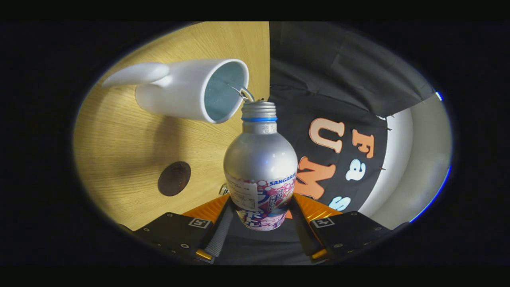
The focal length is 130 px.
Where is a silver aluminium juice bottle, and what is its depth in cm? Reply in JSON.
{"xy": [260, 167], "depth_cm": 9.2}
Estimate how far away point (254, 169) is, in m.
0.09
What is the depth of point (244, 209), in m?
0.11
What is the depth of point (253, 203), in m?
0.10
